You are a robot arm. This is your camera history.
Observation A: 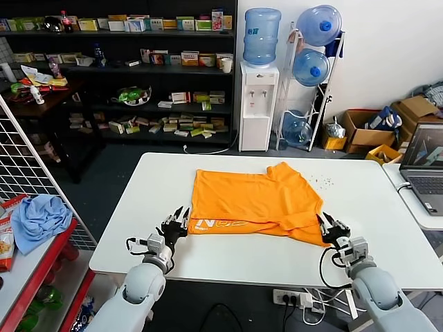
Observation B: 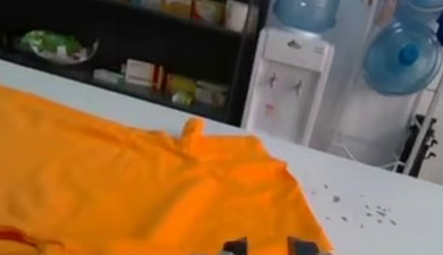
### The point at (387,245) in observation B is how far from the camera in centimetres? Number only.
36.5

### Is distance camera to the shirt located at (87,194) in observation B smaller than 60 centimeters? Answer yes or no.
yes

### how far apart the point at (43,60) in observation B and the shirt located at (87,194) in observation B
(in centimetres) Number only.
176.5

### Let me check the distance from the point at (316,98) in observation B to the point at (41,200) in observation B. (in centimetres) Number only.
127.1

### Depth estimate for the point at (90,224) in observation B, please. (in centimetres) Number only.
32.0

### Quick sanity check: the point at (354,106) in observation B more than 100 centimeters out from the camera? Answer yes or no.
yes

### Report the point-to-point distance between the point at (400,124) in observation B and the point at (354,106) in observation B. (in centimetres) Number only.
24.1

